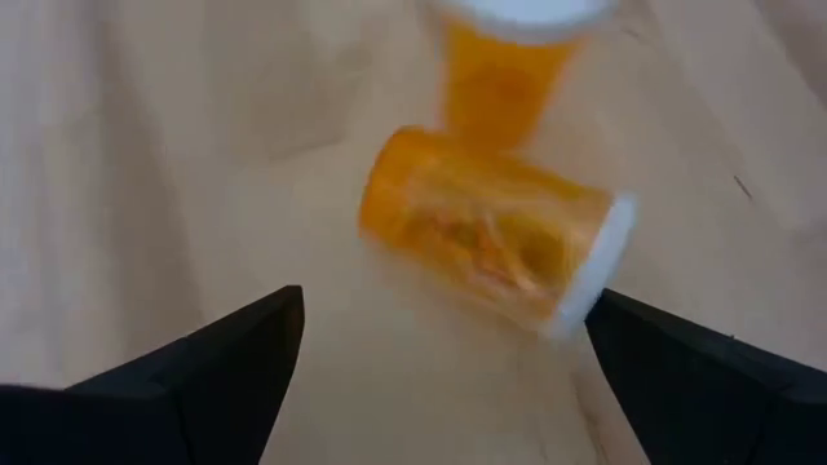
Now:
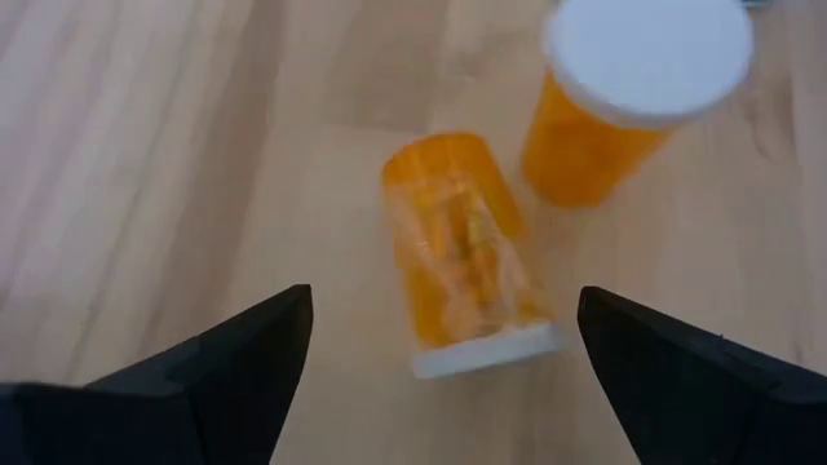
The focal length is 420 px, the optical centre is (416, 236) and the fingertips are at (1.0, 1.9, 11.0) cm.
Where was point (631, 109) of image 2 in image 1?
[539, 22]
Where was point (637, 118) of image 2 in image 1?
[547, 29]
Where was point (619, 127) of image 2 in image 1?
[533, 45]
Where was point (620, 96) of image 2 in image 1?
[525, 14]
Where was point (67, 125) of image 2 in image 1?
out of view
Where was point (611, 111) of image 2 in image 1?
[521, 31]
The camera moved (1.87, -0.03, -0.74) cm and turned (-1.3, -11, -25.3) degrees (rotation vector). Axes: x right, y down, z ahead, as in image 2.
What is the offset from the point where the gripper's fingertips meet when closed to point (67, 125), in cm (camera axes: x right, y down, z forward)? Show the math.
In image 1: out of view, so can't triangulate
Depth: about 18.2 cm
Right of the camera: about -15.3 cm
Down from the camera: about -4.9 cm
From the fingertips = (right, down, depth) - fingertips = (-15.3, -4.9, 18.2) - (1.0, 1.9, 11.0) = (-16.3, -6.8, 7.2) cm
Between the fingers? no
